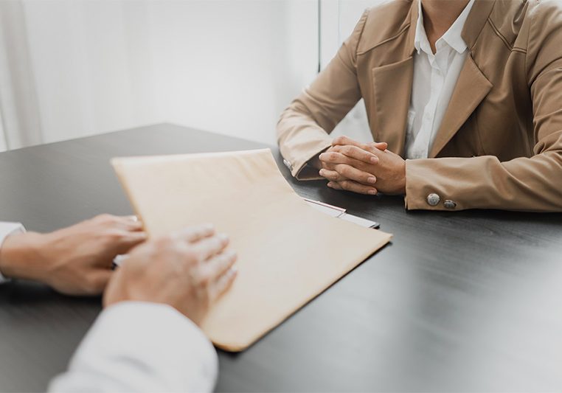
<question>In this picture, how far from the camera is the beige document @ (x=254, y=231)?</question>
<answer>26.3 inches</answer>
